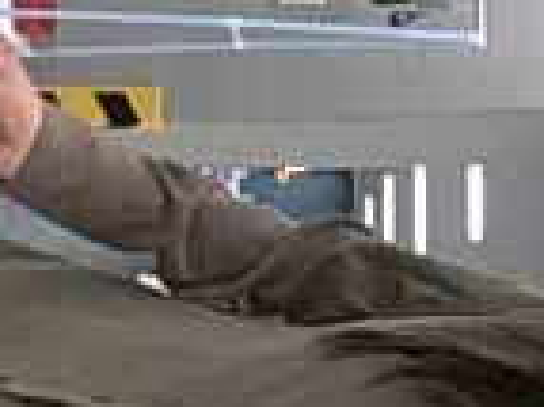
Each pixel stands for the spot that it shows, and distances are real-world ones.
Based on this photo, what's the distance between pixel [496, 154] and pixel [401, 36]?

Between pixel [496, 154] and pixel [401, 36], the distance is 83.4 cm.

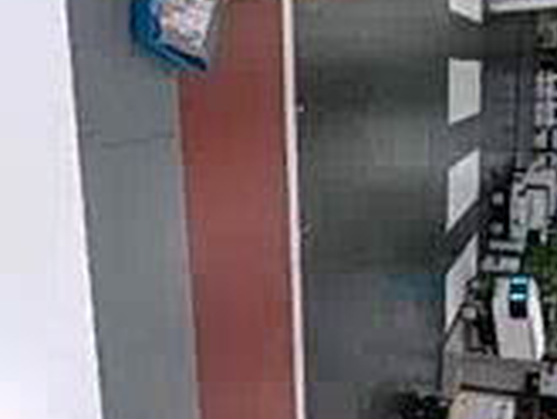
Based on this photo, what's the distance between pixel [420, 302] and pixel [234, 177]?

Between pixel [420, 302] and pixel [234, 177], the distance is 339.0 cm.

